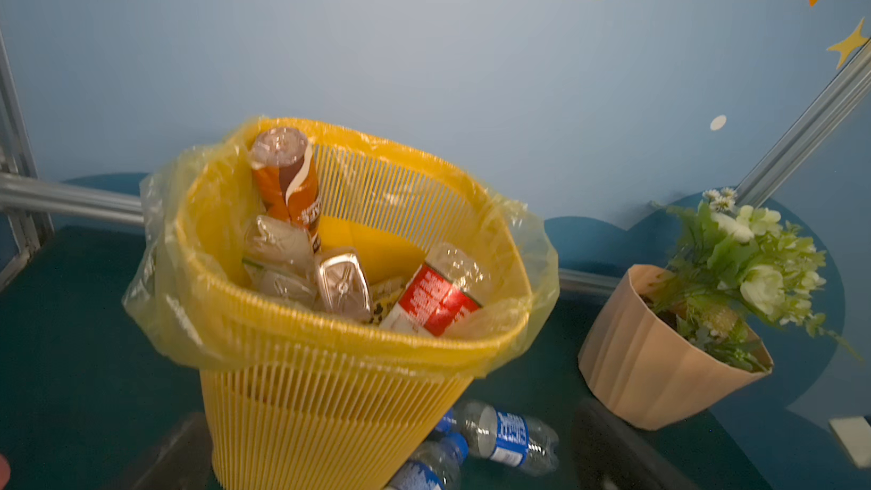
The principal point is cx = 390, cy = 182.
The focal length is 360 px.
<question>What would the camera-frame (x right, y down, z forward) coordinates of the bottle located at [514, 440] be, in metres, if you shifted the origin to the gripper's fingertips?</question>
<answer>(0.159, 0.198, 0.339)</answer>
